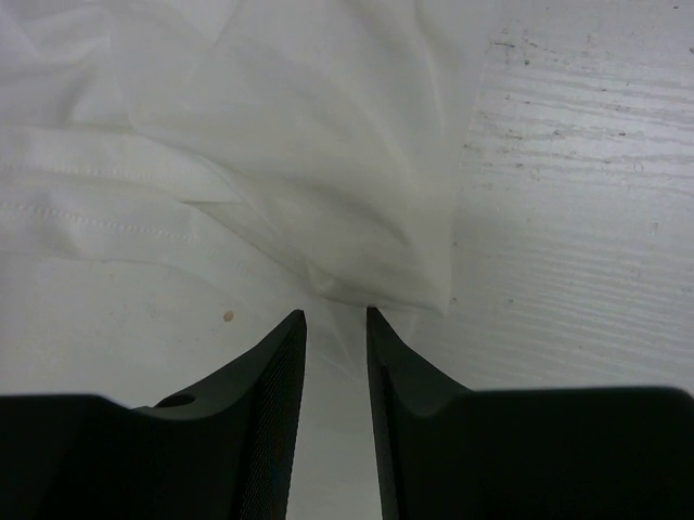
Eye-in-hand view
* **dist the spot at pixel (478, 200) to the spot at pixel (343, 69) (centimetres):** 6.8
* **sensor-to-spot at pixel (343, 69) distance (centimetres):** 15.3
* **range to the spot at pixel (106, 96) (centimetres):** 18.3
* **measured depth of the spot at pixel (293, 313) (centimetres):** 14.2
